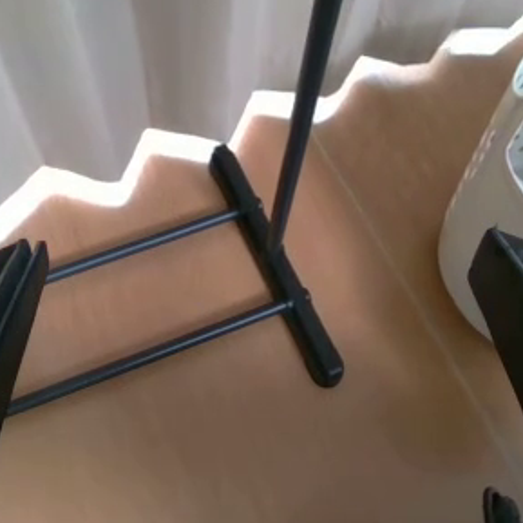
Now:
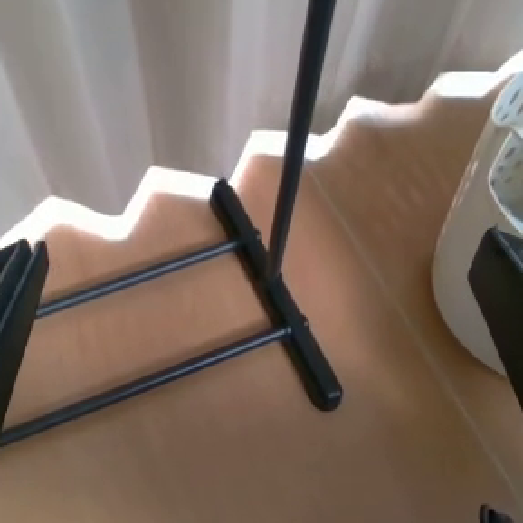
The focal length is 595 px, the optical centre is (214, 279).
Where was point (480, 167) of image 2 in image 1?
[497, 138]
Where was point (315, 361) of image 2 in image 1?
[317, 336]
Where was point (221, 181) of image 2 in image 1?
[221, 146]
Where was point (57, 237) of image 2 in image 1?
[50, 210]
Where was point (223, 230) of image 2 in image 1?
[223, 198]
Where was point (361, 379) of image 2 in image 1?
[363, 353]
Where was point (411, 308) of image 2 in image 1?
[416, 281]
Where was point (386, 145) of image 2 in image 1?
[395, 107]
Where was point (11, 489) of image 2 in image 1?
[6, 466]
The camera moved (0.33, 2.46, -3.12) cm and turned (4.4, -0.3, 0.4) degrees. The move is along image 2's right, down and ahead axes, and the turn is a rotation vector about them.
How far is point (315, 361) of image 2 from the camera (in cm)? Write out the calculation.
Same point in image 1: (317, 336)
Lens distortion: small
Without the rotation = (317, 336) rotated by (-4.4, 0.3, -0.4) degrees = (322, 382)
Parallax in y = 382 - 361 = 21 px
Pixels from centre = 382 - 279 = 103 px
Depth = (focal length * move down - pixels from centre * move ahead) / parallax = (595 * 2.46 - 103 * (-3.12)) / 21 = (1463.7 - (-321.36)) / 21 = 1785.06 / 21 = 85.0 cm
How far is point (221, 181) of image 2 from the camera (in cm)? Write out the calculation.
Same point in image 1: (221, 146)
Lens distortion: small
Without the rotation = (221, 146) rotated by (-4.4, 0.3, -0.4) degrees = (223, 193)
Parallax in y = 193 - 181 = 12 px
Pixels from centre = 193 - 279 = -86 px
Depth = (focal length * move down - pixels from centre * move ahead) / parallax = (595 * 2.46 - (-86) * (-3.12)) / 12 = (1463.7 - 268.32) / 12 = 1195.38 / 12 = 99.6 cm
